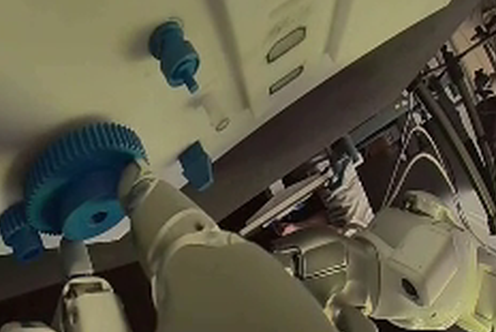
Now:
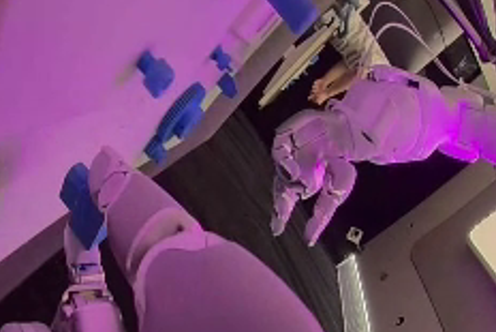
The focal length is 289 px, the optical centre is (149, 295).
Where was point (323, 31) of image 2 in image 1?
[315, 178]
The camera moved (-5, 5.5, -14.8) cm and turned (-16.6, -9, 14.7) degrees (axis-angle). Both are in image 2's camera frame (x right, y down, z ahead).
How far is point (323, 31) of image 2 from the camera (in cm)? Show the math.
Same point in image 1: (315, 178)
Lens distortion: too large to triangulate
Estimated depth ≈ 109.5 cm
